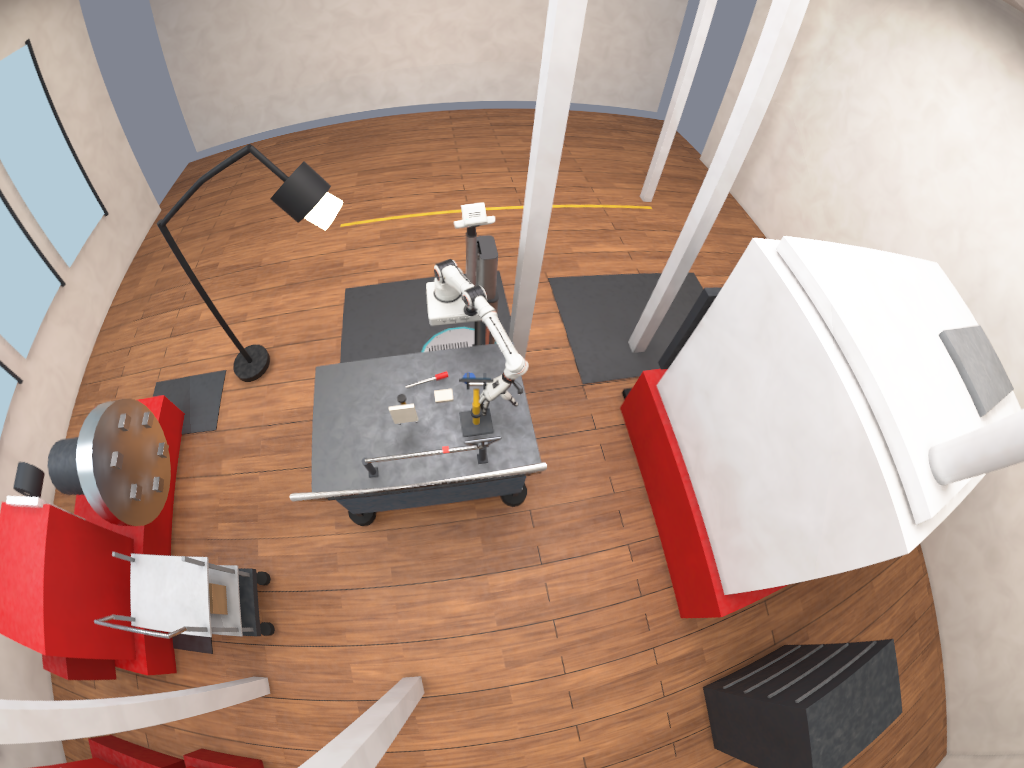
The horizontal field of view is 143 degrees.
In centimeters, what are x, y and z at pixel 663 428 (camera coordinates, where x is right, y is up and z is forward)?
(98.4, -28.9, 253.3)

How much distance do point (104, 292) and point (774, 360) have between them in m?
6.597

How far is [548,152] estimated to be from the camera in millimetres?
1713

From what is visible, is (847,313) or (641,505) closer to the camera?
(847,313)

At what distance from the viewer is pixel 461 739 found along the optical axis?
1.894 meters

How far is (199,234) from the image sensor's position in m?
4.039

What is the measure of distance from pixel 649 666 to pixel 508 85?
27.093 ft

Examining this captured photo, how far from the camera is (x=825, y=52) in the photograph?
266.2 cm

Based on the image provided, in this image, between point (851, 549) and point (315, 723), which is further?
point (315, 723)

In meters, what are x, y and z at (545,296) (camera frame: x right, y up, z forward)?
(0.311, 0.813, 3.748)

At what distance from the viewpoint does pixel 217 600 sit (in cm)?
169.8

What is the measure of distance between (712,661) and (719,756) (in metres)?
0.812

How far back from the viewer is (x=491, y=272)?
2.162 m

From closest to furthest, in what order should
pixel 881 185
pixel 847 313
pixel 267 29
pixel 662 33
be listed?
pixel 847 313 → pixel 881 185 → pixel 267 29 → pixel 662 33

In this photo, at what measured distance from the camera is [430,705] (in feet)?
6.569

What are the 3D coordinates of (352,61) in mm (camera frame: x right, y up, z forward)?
(-2657, 5372, 4990)

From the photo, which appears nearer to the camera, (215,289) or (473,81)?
(215,289)

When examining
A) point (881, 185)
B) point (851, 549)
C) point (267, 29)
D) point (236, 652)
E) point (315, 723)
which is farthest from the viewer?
point (267, 29)

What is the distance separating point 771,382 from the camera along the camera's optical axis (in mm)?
1585

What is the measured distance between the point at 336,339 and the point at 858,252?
3.805m

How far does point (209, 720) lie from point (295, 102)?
837.5 cm

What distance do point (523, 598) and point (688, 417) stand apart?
1.557m

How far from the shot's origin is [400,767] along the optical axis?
173.8 centimetres
